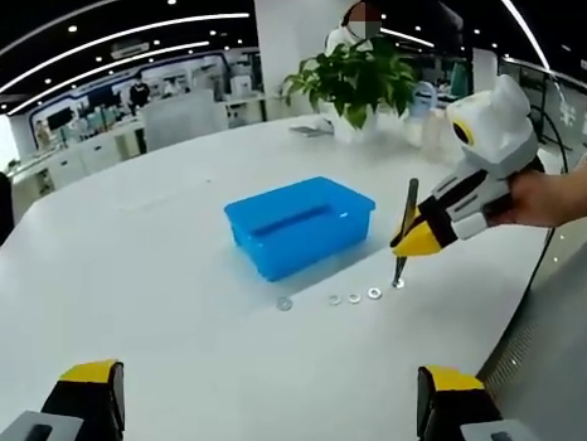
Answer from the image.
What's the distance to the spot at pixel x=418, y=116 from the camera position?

694 mm

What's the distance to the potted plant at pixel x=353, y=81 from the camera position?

590 mm

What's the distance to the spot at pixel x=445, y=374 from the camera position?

81 mm

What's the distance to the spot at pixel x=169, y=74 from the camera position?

3979 mm

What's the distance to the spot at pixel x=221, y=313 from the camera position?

262 mm

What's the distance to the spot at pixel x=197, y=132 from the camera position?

1603 mm

